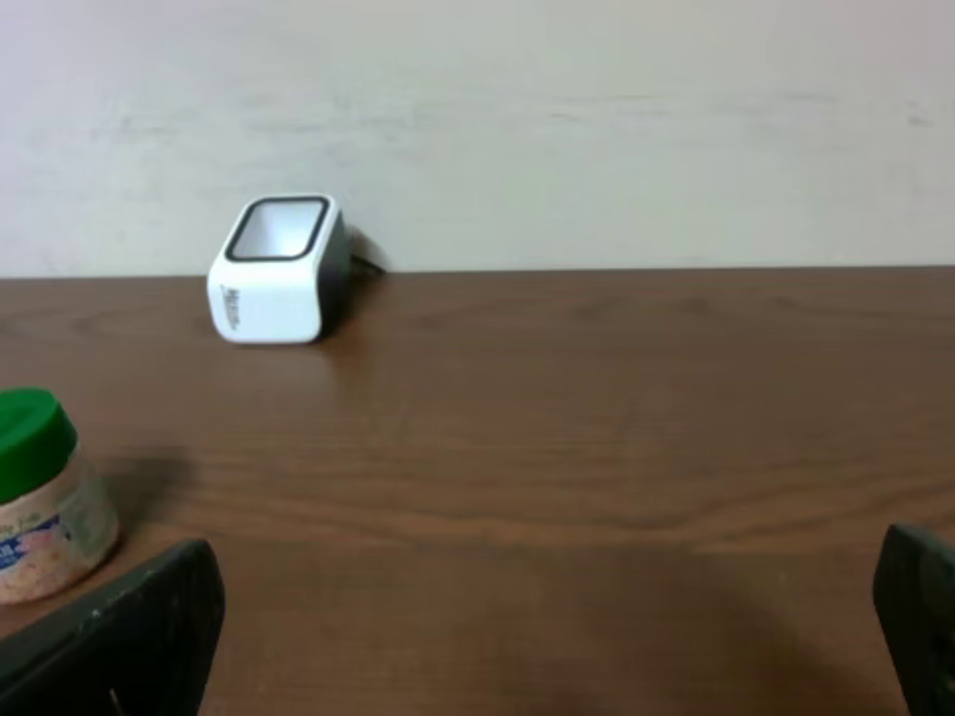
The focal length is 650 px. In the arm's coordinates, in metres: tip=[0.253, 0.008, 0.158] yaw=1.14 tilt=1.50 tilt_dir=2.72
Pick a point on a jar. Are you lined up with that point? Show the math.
Jar: at (12, 514)
Where the gripper would land if lowered straight down: below the image
Gap right in the image: about -0.237 m
Gap up in the image: about 0.142 m
Image right, in the arm's axes = (cos(yaw), sin(yaw)) = (cos(1.14), sin(1.14)) = (0.418, 0.909)
Image up, in the arm's axes = (-sin(yaw), cos(yaw)) = (-0.909, 0.418)
Move = gap right * image right + gap up * image up = -0.237 * (0.418, 0.909) + 0.142 * (-0.909, 0.418) = (-0.228, -0.156) m
New position = tip + move = (0.253, 0.008) + (-0.228, -0.156) = (0.025, -0.148) m
Distance to move = sqrt((-0.228)^2 + (-0.156)^2) = 0.276 m
Lined up (within 0.02 m)? 0.276 >= 0.02, so no
